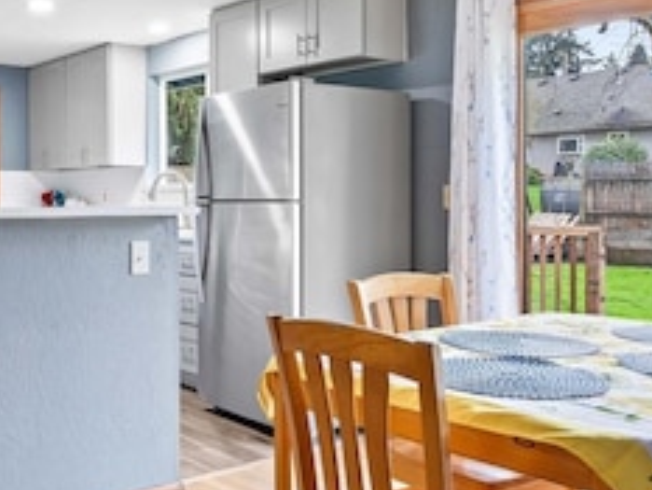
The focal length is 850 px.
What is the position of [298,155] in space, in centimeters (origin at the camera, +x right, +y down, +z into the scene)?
(-15, -41, 392)

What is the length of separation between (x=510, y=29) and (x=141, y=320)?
209 cm

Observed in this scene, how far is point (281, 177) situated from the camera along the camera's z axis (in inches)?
156

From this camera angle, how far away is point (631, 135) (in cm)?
378

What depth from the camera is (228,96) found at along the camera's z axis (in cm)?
425

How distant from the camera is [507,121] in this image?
3915 millimetres

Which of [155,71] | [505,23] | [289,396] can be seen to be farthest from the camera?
[155,71]

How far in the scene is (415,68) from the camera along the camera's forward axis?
4321 millimetres

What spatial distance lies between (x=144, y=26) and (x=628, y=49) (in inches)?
112

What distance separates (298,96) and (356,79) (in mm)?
734

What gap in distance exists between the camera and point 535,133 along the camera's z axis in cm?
406

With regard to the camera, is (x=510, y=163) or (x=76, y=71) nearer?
(x=510, y=163)

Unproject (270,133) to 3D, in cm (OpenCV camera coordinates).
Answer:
(-28, -53, 401)

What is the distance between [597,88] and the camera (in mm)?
3864

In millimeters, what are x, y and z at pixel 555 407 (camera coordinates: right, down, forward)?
(383, 283, 1645)

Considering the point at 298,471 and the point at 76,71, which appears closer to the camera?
the point at 298,471

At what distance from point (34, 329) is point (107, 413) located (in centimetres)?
44

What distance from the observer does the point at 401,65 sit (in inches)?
173

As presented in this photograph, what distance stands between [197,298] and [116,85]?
1950mm

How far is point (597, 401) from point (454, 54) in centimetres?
265

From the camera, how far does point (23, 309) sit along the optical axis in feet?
8.63

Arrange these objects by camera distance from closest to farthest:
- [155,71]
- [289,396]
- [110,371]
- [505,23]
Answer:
[289,396] → [110,371] → [505,23] → [155,71]

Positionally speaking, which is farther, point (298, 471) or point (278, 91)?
point (278, 91)
